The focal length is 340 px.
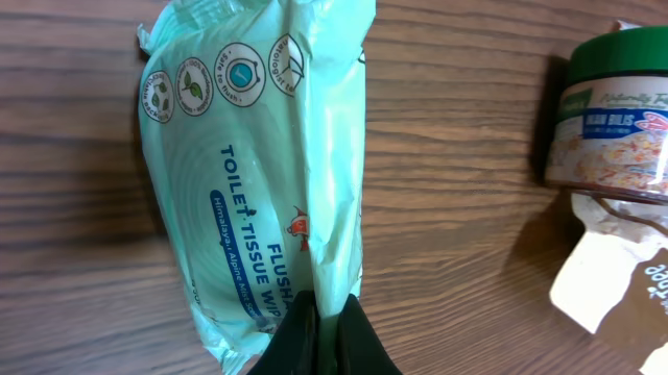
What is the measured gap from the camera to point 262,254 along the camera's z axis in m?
0.089

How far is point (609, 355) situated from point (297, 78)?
0.405 metres

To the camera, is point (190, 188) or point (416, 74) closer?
point (190, 188)

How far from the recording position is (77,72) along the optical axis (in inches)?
3.98

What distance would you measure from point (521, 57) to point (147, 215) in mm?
215

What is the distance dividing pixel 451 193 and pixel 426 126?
4.1cm

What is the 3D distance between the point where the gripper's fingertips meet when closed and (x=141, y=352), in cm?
7.6

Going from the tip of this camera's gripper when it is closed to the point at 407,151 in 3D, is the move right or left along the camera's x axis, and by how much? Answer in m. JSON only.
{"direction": "right", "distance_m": 0.038}

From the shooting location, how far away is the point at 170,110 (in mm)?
92

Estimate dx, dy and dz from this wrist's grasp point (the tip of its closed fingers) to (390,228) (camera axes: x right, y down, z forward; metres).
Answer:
(0.030, -0.014, 0.074)

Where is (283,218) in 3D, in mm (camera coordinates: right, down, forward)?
(-12, 8, 84)

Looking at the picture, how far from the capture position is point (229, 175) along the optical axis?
0.086 metres

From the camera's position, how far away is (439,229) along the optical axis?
0.185 meters

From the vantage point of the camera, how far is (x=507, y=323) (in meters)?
0.228

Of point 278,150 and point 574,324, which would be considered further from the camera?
point 574,324

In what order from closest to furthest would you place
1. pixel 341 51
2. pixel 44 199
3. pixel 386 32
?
pixel 341 51, pixel 44 199, pixel 386 32

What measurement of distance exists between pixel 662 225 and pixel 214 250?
253 millimetres

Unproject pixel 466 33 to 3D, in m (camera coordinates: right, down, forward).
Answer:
(0.071, -0.081, 0.177)

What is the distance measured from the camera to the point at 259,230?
0.087m

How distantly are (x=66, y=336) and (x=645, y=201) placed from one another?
0.278 m

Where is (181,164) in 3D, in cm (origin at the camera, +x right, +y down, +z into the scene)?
(-4.1, -0.6, 9.3)

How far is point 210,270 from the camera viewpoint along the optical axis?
98mm

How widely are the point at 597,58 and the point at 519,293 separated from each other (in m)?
0.152

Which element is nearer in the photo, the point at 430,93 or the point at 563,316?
the point at 430,93

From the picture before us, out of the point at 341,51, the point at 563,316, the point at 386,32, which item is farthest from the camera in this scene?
the point at 563,316

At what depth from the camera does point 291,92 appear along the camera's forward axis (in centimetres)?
7.5

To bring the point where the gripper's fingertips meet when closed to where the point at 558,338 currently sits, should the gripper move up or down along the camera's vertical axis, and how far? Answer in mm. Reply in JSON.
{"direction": "down", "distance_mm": 86}
